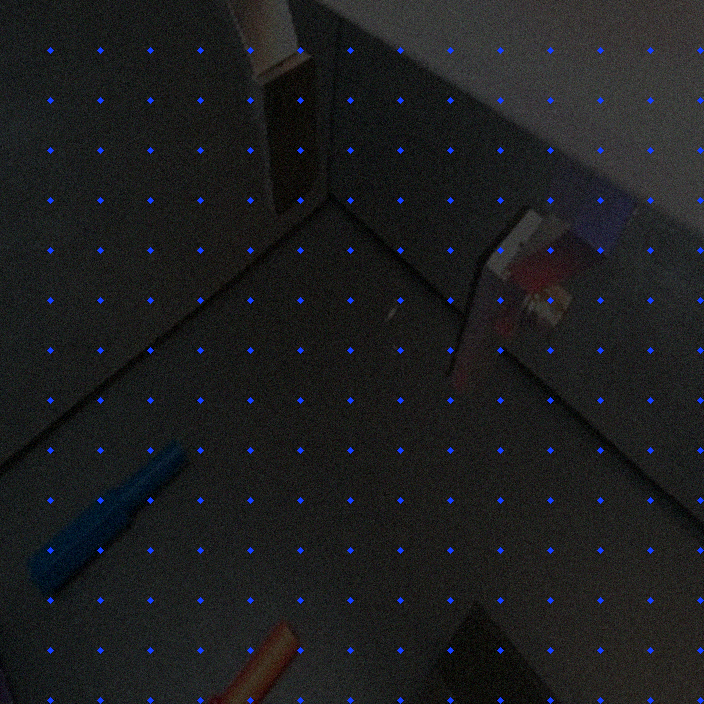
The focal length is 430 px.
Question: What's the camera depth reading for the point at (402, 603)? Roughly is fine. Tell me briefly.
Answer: Looks like 265mm.

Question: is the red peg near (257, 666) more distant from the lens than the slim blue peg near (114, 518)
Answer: No.

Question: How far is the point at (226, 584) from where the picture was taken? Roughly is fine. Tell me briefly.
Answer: Roughly 270mm.

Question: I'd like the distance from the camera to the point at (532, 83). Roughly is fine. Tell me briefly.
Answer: Depth: 66mm.

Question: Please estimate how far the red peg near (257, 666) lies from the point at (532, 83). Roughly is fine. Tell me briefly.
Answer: About 244mm, straight-line.

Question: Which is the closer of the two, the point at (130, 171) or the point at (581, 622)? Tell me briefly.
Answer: The point at (581, 622), I think.

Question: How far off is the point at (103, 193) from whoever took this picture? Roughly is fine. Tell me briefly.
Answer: Somewhere near 324mm.

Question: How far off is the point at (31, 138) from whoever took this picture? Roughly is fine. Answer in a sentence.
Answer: The depth is 300mm.

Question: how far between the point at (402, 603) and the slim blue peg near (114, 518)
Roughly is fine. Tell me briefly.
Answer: approx 187mm

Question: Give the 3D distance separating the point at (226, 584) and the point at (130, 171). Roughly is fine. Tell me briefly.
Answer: Just about 243mm.

